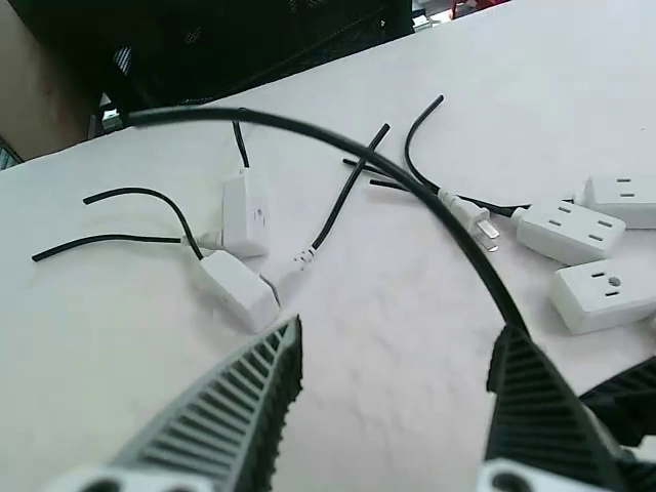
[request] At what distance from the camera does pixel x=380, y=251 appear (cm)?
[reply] 29.1
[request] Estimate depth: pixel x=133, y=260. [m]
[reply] 0.331
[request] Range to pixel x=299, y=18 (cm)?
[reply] 63.6
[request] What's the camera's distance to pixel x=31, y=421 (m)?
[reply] 0.263
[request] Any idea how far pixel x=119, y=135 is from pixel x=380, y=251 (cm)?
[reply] 29.8
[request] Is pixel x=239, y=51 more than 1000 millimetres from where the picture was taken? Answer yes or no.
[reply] No.
